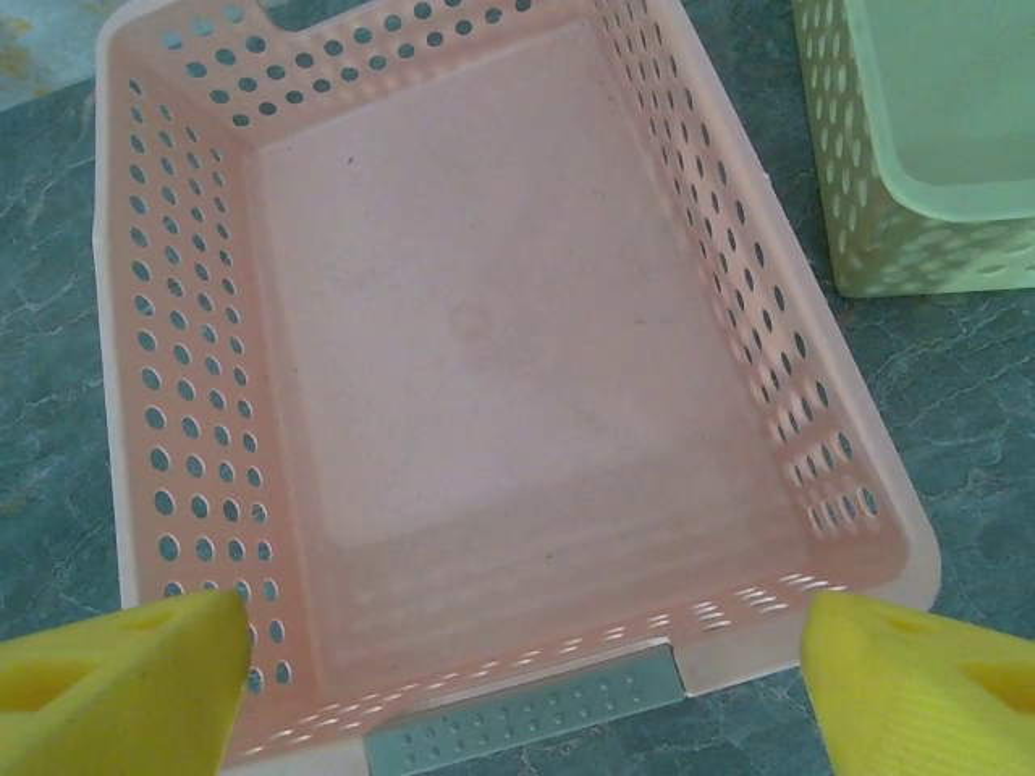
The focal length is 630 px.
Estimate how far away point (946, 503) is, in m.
0.22
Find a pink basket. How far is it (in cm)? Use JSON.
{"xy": [482, 380], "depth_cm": 26.2}
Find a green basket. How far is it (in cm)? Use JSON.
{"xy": [917, 84], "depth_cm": 26.1}
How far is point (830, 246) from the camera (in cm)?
24.0
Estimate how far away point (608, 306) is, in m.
0.26
